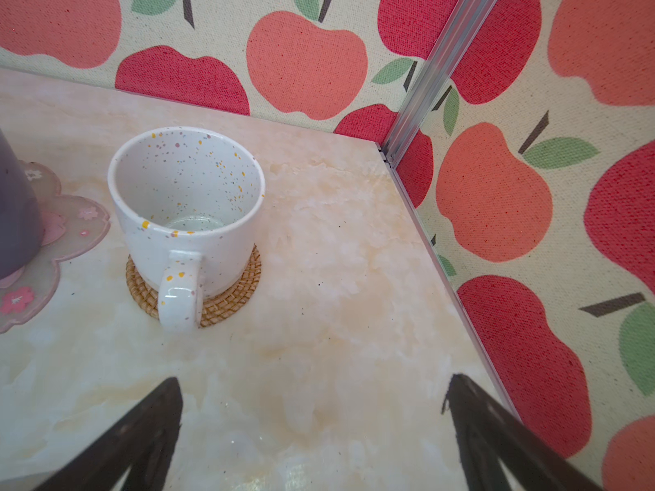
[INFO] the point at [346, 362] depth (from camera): 24.2 centimeters
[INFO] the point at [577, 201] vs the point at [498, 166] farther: The point at [498, 166]
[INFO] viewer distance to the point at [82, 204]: 23.4 centimeters
